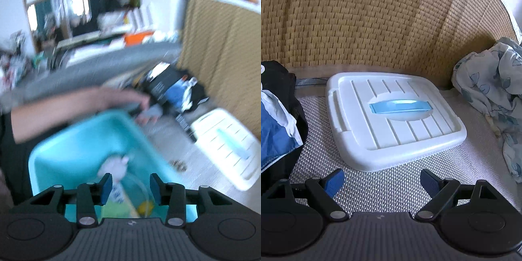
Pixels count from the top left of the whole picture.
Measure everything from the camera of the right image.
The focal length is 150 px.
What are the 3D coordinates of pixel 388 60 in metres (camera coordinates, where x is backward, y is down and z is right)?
(-0.315, -0.159, -0.005)

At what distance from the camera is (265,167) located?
0.11 metres

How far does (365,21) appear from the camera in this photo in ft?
0.76

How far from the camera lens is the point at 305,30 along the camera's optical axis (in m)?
0.19

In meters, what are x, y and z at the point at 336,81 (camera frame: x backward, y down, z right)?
(-0.243, -0.088, -0.095)

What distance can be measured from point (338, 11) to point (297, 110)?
0.19m

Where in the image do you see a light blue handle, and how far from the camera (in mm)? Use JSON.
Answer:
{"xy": [400, 106], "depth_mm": 269}

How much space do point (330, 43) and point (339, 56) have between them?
0.04 meters

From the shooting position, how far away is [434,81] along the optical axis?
39.8 centimetres

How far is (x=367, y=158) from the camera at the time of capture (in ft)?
0.58

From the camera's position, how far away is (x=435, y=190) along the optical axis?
109 millimetres

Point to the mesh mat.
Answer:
[384, 192]

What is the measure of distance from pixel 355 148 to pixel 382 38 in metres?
0.24

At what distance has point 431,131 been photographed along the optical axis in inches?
10.13

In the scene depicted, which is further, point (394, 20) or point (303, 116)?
point (394, 20)

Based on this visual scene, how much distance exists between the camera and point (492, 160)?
0.30 meters

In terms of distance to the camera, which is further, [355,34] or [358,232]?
[355,34]

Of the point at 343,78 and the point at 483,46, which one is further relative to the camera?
the point at 483,46

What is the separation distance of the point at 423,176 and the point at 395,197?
64 mm

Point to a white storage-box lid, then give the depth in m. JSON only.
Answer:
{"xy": [394, 120], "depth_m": 0.243}
